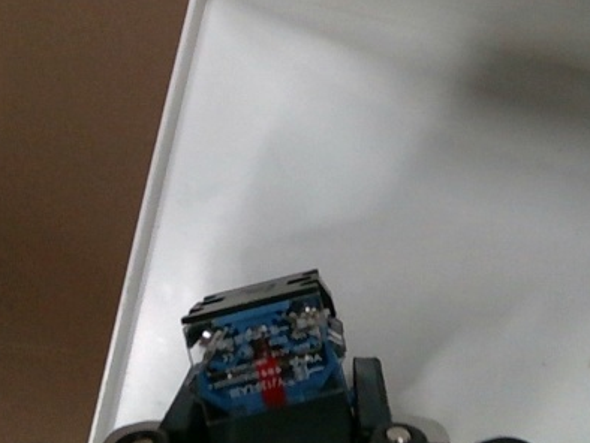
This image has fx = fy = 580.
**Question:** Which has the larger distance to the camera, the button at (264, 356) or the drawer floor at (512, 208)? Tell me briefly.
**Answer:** Probably the drawer floor.

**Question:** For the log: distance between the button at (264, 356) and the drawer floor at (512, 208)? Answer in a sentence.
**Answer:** That's roughly 11.1 centimetres.

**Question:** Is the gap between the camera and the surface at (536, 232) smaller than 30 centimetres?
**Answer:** yes

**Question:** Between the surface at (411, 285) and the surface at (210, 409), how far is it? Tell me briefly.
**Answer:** About 9.6 centimetres apart.

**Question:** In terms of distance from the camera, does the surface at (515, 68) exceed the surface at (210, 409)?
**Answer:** yes

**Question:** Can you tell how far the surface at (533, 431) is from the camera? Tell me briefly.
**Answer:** Depth: 20.4 centimetres.

